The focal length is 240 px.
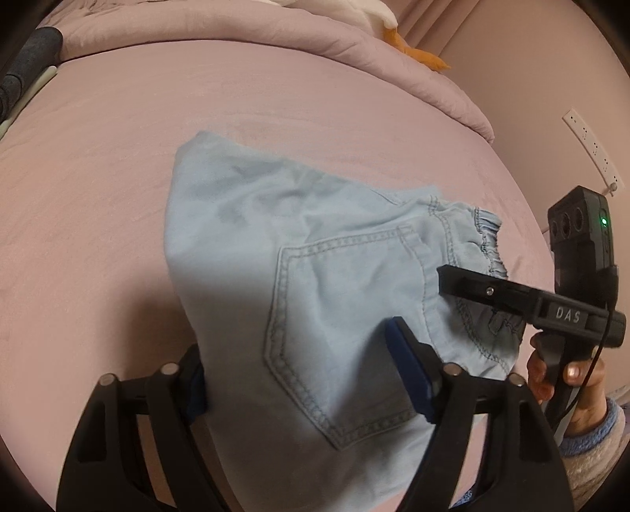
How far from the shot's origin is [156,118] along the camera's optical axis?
0.480ft

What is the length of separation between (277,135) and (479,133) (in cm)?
76.6

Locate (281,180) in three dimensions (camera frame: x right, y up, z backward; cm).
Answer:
(-1.9, 4.1, -12.5)

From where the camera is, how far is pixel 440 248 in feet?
0.508

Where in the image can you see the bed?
(98, 189)

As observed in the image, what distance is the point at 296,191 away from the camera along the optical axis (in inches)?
5.02

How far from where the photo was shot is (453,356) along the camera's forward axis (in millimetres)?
126

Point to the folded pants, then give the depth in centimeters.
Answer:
[315, 283], 11.1 centimeters

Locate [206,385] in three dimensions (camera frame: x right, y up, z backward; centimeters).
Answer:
(-4.5, -5.2, -8.1)

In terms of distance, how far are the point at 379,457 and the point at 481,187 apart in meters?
0.429

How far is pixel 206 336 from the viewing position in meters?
0.089

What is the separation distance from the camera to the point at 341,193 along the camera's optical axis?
13.7 cm

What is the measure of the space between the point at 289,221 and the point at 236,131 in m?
0.112

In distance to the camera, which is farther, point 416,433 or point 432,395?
point 416,433

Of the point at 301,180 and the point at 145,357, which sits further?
the point at 301,180

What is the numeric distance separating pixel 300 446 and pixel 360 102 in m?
0.367

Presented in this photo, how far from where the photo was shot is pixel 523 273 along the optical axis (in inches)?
11.39

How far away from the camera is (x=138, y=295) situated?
97 mm

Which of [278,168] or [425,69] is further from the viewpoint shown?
[425,69]
